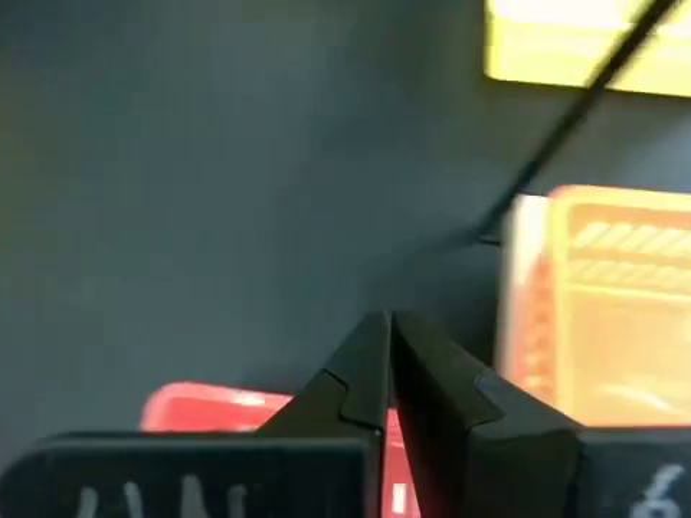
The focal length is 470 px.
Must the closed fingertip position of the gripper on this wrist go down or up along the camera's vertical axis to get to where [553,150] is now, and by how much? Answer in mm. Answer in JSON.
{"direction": "up", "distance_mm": 53}

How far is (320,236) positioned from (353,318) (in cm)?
4.2

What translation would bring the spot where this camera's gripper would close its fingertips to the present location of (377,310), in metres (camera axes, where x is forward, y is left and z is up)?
(0.106, -0.002, -0.005)

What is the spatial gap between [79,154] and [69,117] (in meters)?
0.024

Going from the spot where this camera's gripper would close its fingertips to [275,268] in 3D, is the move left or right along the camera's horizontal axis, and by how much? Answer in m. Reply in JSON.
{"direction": "left", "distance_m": 0.046}

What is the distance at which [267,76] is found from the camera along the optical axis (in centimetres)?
25.0

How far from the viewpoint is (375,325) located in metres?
0.095

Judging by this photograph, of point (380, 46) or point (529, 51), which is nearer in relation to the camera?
point (529, 51)

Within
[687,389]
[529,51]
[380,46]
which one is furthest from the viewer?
[380,46]

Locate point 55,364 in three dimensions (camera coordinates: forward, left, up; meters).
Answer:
(0.214, 0.131, -0.048)

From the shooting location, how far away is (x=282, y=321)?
0.707 ft

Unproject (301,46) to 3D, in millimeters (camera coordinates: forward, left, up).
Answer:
(254, 24, 115)

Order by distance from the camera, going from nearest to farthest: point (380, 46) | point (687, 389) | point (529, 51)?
point (687, 389) < point (529, 51) < point (380, 46)

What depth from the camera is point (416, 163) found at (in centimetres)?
23.4

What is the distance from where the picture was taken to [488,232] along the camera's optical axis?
0.222m

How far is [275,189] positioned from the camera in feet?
0.764

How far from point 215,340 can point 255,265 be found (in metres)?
0.039

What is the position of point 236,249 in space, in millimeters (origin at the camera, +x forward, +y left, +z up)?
(225, 52, 5)

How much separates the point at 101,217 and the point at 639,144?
0.887 ft

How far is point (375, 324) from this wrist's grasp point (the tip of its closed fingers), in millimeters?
15

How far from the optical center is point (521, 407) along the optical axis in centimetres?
6.4

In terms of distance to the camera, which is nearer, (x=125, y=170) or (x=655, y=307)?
(x=655, y=307)

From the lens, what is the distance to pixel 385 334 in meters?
0.091

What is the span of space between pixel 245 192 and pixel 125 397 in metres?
0.109

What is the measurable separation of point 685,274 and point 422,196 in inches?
4.44

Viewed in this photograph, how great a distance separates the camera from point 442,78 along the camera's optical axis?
0.806 ft
